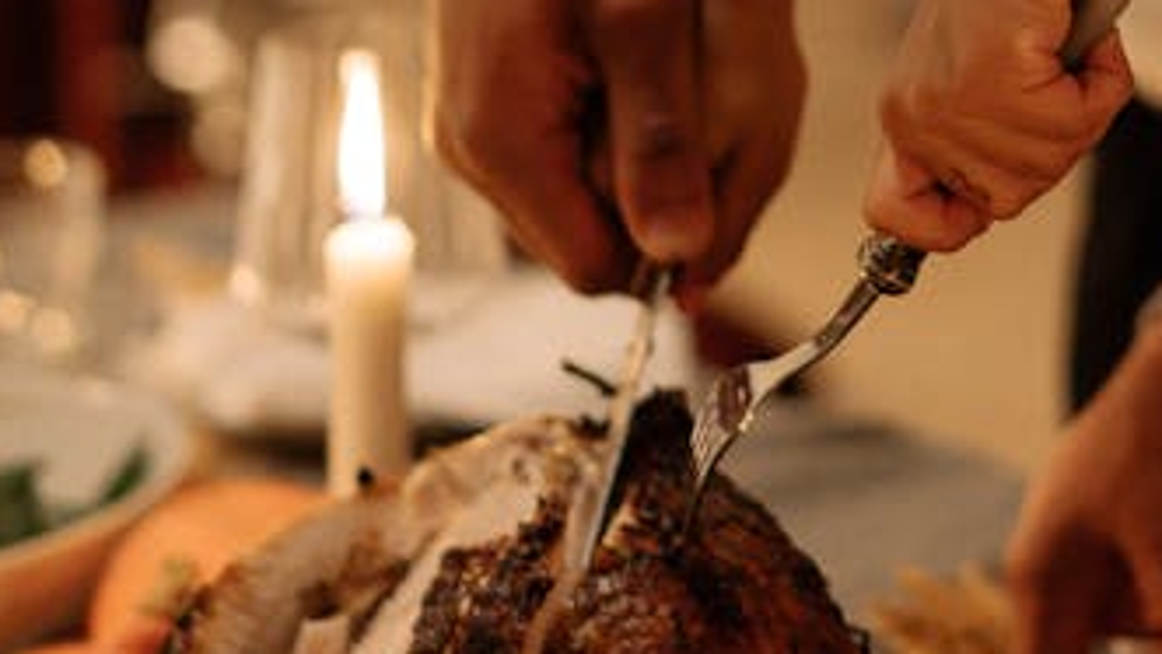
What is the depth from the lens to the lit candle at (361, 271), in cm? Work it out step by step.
Edges: (369, 49), (366, 488)
Real span across the line of sight ≈ 14.4 cm
Apparent span = √((369 − 366)² + (488 − 49)²) = 439 px
Focal length ≈ 8830 px
Distance = focal length × real span ÷ apparent span = 8830 × 14.4 ÷ 439 = 289.6 cm
